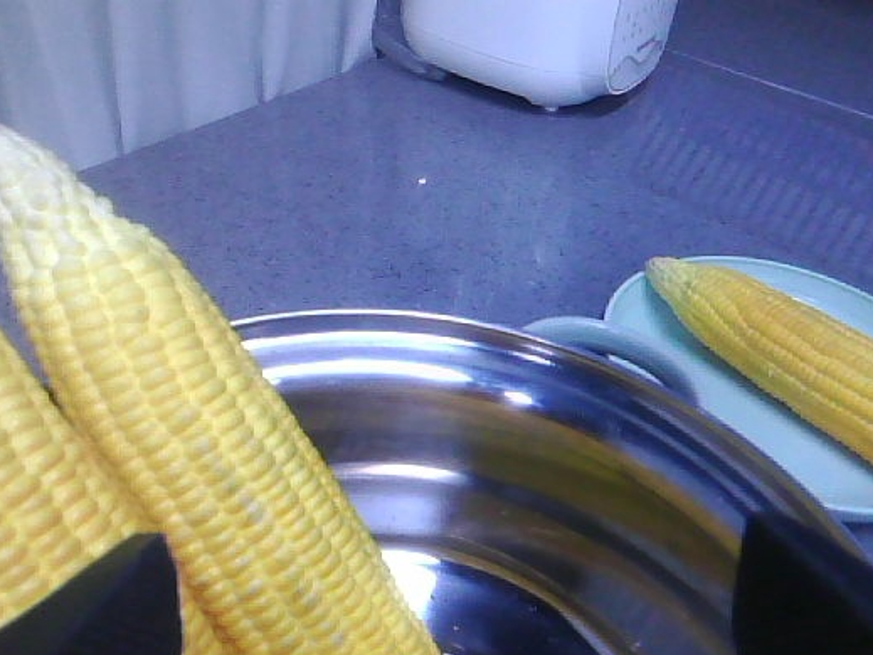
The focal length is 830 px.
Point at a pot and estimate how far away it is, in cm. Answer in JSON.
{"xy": [557, 505], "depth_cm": 25.9}
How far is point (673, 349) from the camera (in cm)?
46.6
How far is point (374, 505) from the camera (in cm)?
27.3
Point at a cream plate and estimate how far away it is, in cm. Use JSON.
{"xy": [857, 492], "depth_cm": 39.9}
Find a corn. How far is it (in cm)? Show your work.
Location: (865, 394)
Opposite edges: (782, 400), (833, 318)
Apparent span = sqrt((833 - 782)^2 + (400 - 318)^2) = 97 px
True span ≈ 4.8 cm
Distance from the camera = focal length * true span / apparent span = 830 * 4.8 / 97 = 41.1 cm
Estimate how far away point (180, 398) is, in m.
0.18
